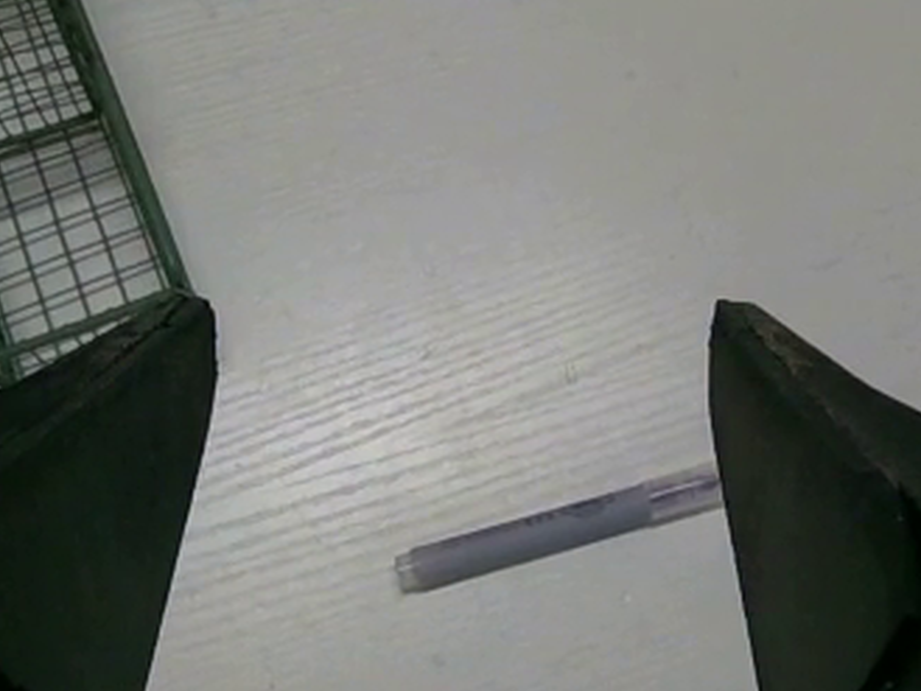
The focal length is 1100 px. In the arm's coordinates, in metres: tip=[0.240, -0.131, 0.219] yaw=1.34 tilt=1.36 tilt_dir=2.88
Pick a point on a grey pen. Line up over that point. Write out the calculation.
Grey pen: at (659, 502)
Where the gripper would land: (410, 562)
Offset right in the picture ≈ 0.079 m
Offset up in the picture ≈ 0.021 m
Picture right, in the arm's axes = (cos(yaw), sin(yaw)) = (cos(1.34), sin(1.34)) = (0.229, 0.973)
Picture up, in the arm's axes = (-sin(yaw), cos(yaw)) = (-0.973, 0.229)
Move = offset right × picture right + offset up × picture up = 0.079 × (0.229, 0.973) + 0.021 × (-0.973, 0.229) = (-0.002, 0.082) m
New position = tip + move = (0.240, -0.131) + (-0.002, 0.082) = (0.238, -0.049) m
Length of the move = √((-0.002)² + 0.082²) = 0.082 m
Lined up already (within 0.02 m)? 0.082 ≥ 0.02, so no
